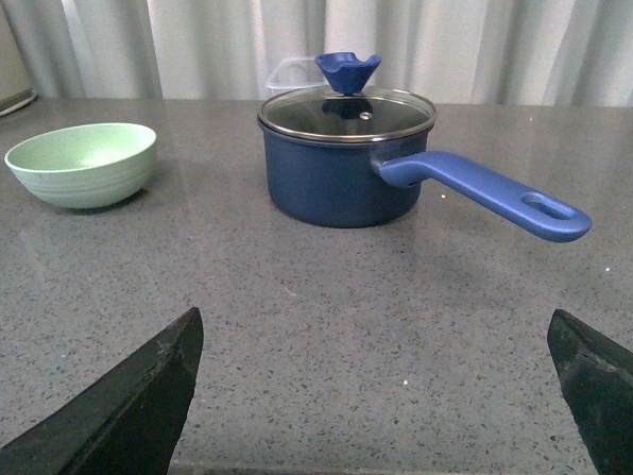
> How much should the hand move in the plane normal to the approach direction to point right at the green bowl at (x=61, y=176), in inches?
9.7 left, then 3.1 down
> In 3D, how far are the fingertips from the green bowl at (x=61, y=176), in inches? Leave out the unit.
14.6
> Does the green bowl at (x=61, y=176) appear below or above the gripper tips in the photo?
above
